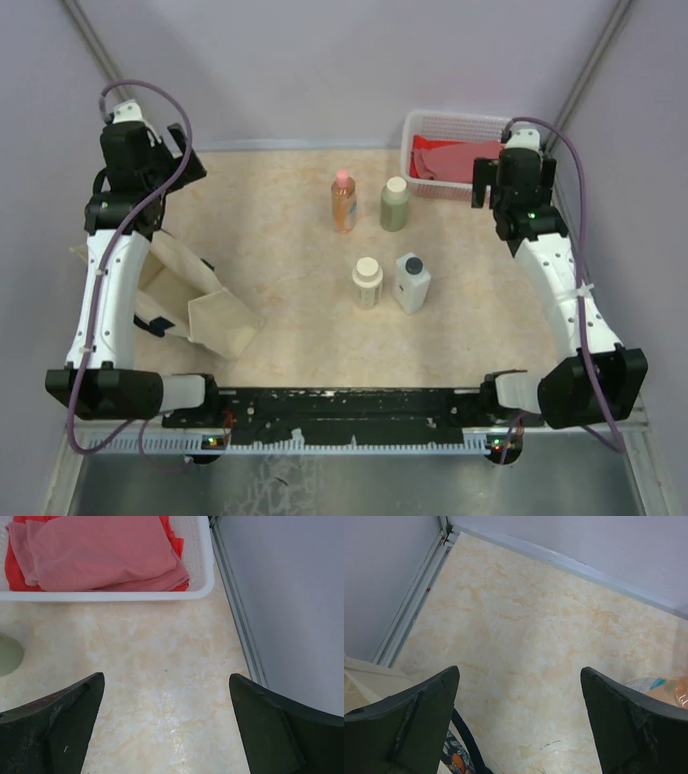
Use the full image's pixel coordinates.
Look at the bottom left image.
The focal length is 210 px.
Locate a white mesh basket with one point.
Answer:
(201,580)

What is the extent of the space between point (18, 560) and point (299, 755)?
0.415 meters

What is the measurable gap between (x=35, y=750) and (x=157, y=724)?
32.2cm

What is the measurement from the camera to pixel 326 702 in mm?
347

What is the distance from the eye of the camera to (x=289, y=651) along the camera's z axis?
1.309 feet

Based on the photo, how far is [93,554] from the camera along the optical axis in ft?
1.087

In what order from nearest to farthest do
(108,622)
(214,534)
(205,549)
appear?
(205,549) < (108,622) < (214,534)

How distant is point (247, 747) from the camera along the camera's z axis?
116mm

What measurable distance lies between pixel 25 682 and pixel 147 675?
8.11 inches

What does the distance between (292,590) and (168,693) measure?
0.943 ft

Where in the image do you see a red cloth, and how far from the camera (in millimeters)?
(102,551), 343 millimeters

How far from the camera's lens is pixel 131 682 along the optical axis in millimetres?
384

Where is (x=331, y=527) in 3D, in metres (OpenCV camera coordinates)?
(0.220, -0.165, 0.288)

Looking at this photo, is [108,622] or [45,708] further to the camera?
[108,622]

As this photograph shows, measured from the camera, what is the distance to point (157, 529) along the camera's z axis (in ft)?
1.277

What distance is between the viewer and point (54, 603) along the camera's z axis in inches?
15.10

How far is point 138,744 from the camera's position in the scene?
365 millimetres

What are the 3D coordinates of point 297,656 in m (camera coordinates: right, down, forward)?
(0.232, 0.017, 0.383)

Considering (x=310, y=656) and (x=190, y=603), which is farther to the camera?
(x=190, y=603)
